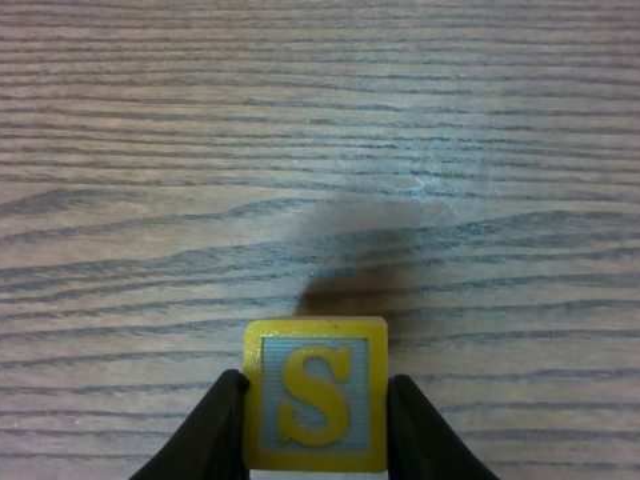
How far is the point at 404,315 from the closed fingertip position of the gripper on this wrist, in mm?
47

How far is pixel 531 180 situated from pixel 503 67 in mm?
36

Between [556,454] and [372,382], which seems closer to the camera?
[372,382]

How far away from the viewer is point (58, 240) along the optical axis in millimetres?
147

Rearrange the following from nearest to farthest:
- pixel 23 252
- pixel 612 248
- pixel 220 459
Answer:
1. pixel 220 459
2. pixel 612 248
3. pixel 23 252

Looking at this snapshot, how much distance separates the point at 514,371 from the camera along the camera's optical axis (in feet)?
0.426

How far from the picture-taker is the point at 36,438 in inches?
5.76

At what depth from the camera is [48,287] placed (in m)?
0.147

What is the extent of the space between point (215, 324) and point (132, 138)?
0.223ft

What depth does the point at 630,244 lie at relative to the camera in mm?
127

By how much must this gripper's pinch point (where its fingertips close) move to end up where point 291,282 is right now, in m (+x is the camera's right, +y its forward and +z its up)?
(-0.011, 0.043, 0.021)

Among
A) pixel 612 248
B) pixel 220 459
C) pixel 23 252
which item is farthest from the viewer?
pixel 23 252

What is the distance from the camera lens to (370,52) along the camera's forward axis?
13.7 centimetres

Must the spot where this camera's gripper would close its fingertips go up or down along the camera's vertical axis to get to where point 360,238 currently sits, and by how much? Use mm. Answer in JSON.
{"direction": "up", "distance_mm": 35}

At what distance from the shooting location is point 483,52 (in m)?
0.133

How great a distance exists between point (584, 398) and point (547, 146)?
7.7 cm

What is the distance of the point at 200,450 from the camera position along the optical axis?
0.064m

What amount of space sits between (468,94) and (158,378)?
13.5 cm

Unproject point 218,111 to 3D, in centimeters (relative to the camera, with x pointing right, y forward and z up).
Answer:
(-3.3, 14.2, 4.2)

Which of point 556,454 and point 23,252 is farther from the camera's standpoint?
point 23,252

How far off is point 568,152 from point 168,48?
13.3cm

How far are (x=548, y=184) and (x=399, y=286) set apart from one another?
55mm

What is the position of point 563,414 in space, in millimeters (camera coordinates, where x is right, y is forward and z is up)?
(74, 128, -53)

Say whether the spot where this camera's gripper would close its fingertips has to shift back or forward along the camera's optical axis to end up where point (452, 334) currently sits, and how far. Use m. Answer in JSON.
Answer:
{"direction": "forward", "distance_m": 0.037}

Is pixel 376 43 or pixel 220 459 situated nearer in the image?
pixel 220 459

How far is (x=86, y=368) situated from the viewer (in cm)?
14.5

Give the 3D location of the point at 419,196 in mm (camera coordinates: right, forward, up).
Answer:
(31, 134, 14)
